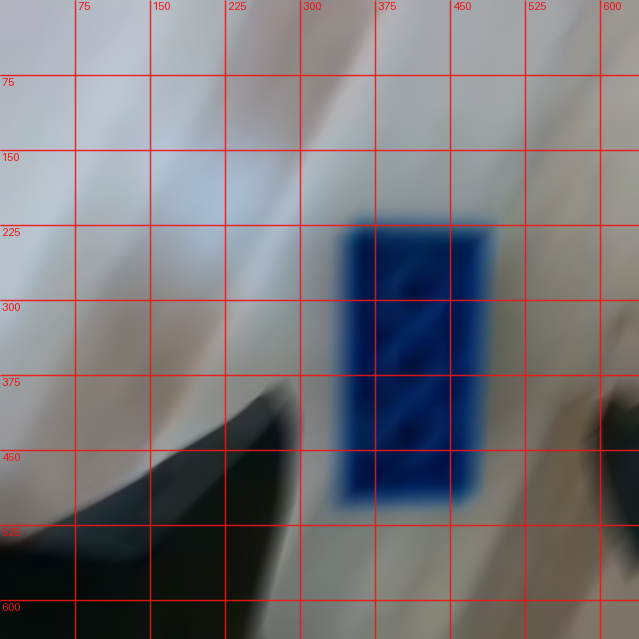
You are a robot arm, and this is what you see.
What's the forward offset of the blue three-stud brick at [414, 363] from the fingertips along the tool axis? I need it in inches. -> 1.0
